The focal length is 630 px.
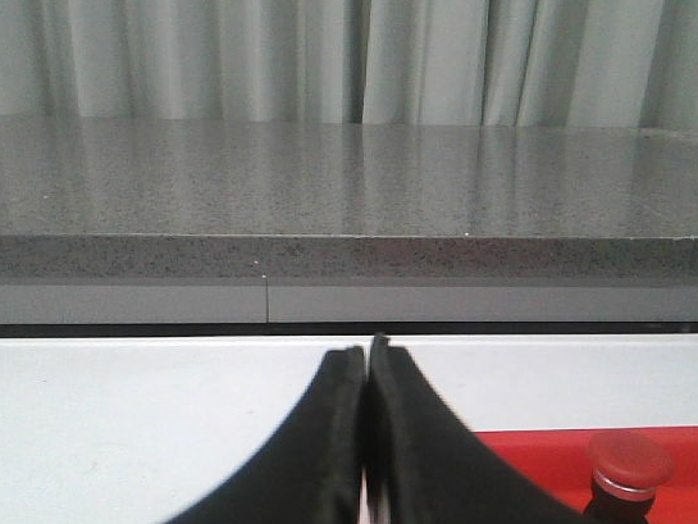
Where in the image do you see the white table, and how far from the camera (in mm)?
(106,438), 441 mm

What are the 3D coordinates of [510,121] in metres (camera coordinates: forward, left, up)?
(1.215, -0.316, 0.275)

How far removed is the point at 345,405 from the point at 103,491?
1.168ft

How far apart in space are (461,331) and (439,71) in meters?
0.712

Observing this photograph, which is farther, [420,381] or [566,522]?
[420,381]

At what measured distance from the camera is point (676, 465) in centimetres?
39.2

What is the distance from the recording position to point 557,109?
4.042 ft

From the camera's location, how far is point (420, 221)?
1.943 ft

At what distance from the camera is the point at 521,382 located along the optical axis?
0.512m

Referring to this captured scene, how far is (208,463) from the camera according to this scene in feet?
1.373

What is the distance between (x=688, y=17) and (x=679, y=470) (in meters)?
1.094

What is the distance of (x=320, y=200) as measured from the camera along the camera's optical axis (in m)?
0.656

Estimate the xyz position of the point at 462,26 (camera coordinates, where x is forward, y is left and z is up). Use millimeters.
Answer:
(1138, -209, 432)

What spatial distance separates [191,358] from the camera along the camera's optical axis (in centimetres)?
54.4

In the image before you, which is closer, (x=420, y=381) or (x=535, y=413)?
(x=420, y=381)

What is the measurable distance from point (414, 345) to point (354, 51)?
2.550ft

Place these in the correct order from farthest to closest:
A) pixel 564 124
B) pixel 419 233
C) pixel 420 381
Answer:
1. pixel 564 124
2. pixel 419 233
3. pixel 420 381

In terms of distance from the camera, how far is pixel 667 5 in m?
1.171
